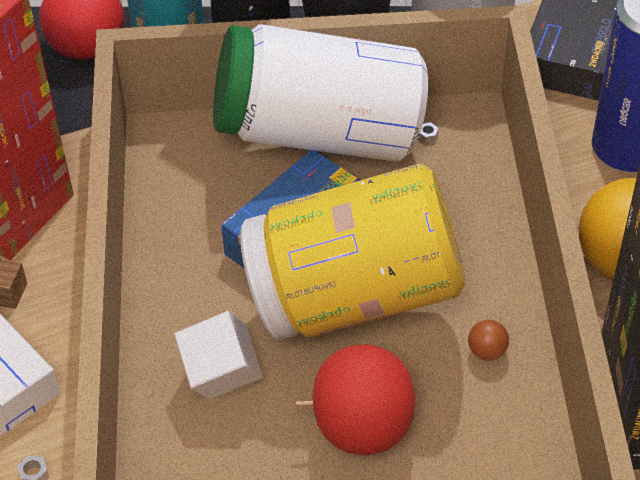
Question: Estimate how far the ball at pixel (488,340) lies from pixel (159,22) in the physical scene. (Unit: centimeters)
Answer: 35 cm

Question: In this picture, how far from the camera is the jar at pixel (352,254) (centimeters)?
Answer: 82 cm

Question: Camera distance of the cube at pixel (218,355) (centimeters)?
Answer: 85 cm

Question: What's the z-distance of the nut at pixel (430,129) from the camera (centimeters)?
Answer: 102 cm

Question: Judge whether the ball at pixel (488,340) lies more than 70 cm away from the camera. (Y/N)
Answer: Y

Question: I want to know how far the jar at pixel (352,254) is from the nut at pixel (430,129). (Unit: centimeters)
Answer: 22 cm

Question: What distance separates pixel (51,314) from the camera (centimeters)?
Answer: 93 cm

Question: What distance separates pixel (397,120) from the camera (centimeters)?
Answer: 94 cm

